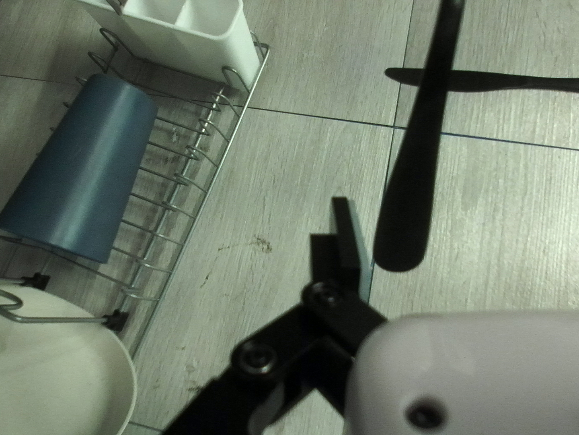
Less than 70 cm from the camera: is that where the spot at pixel (466, 208) is?
A: Yes
B: No
A
Identify the one closer to the camera: the spot at pixel (474, 393) or the spot at pixel (474, 208).
A: the spot at pixel (474, 208)
B: the spot at pixel (474, 393)
B
Distance of the spot at pixel (274, 112) from camera < 30 cm?
A: Yes
B: No
B
Find the distance between the spot at pixel (507, 303) and the camera.
A: 68.6 cm
B: 246.0 cm
C: 130.0 cm
D: 36.3 cm
D
Looking at this photo, what's the depth of the spot at pixel (473, 387)?
A: 12.7 cm
B: 6.7 cm
B
How far is the spot at pixel (507, 303) away from the spot at pixel (473, 387)?
A: 193.7 cm
B: 60.4 cm
C: 33.7 cm
D: 108.2 cm
C
What's the distance to the spot at pixel (517, 29) from the camera position?
A: 23.4 cm
B: 41.3 cm
C: 13.2 cm
B
